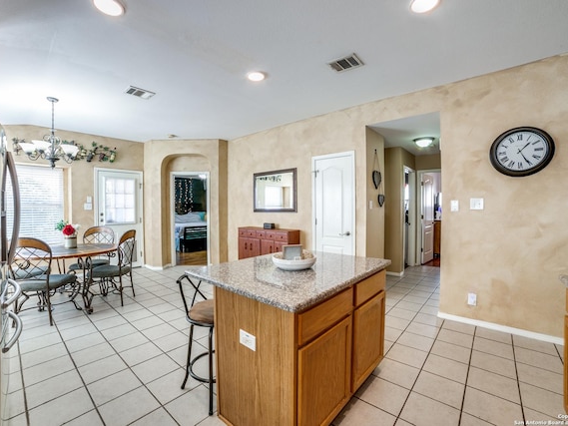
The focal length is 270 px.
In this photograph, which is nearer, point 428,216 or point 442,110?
point 442,110

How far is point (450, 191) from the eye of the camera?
3.08 metres

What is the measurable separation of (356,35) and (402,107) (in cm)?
148

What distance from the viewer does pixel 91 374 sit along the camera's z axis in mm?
2113

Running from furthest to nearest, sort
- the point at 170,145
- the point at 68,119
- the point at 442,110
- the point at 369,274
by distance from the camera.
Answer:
the point at 170,145
the point at 68,119
the point at 442,110
the point at 369,274

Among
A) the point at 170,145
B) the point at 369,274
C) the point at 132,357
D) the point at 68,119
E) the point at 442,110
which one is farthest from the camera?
the point at 170,145

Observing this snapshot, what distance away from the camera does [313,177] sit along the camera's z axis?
427 centimetres

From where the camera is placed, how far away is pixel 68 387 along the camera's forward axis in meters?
1.96

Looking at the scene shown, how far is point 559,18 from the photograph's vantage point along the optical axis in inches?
80.2

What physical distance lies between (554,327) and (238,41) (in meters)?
3.86

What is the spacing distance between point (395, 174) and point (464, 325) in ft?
9.38

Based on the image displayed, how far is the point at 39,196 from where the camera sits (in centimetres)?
463

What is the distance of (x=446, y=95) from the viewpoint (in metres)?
3.09

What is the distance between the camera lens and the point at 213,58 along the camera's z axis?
8.26ft

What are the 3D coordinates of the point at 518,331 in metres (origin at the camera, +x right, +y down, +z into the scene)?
(2.34, 1.18, 2.75)

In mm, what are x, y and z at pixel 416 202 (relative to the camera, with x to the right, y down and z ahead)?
(2759, -231, 5714)

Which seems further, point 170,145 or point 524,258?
point 170,145

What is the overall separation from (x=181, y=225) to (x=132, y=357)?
5.29 m

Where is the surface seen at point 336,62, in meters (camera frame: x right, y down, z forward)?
(0.50, -1.44, 2.60)

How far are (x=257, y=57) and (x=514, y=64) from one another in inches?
97.4

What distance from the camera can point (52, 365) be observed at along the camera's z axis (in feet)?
7.32

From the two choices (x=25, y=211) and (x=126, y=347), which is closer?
(x=126, y=347)

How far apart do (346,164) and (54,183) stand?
16.7ft
